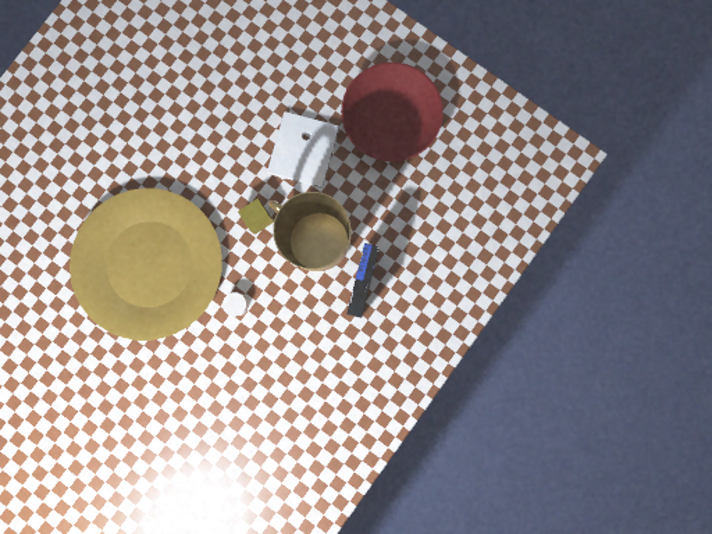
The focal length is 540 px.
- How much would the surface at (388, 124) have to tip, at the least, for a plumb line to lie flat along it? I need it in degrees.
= 90
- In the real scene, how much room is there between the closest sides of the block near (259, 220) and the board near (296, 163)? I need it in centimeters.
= 4.6
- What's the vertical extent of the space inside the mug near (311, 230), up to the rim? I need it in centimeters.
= 12.1
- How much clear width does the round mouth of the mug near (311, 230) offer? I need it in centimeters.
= 9.6
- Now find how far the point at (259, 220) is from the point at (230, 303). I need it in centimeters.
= 12.9
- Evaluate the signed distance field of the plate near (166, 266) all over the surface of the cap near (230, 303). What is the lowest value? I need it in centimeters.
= 1.6
